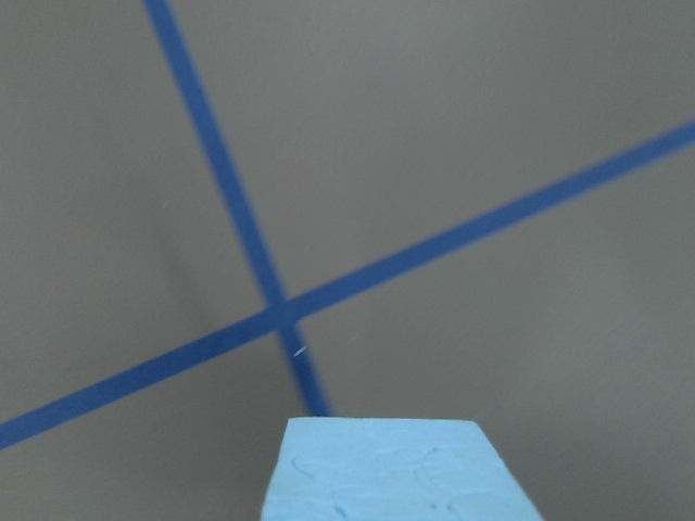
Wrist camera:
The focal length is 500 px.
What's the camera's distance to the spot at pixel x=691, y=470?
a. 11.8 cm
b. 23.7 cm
b
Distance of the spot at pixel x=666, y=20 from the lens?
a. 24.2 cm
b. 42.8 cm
a
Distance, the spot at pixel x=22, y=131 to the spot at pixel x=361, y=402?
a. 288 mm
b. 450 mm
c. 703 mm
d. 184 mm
d
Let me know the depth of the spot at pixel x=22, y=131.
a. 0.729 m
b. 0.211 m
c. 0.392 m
b
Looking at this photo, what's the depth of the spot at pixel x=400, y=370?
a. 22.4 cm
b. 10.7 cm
a
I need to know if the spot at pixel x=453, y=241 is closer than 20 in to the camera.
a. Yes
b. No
a
